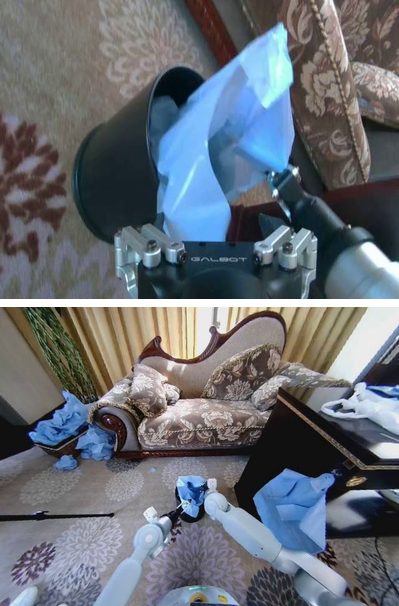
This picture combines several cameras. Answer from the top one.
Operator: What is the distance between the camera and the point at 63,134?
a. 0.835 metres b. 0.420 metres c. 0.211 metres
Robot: b. 0.420 metres
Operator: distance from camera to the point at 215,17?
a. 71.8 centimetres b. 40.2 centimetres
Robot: a. 71.8 centimetres
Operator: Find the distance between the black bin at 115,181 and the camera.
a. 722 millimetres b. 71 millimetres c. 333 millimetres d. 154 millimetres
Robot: c. 333 millimetres
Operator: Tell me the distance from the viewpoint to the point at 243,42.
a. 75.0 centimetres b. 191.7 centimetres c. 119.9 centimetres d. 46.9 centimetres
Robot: a. 75.0 centimetres
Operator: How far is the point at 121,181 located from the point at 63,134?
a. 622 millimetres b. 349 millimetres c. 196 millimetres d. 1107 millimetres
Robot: c. 196 millimetres
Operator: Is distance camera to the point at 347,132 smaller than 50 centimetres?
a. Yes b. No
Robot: b. No
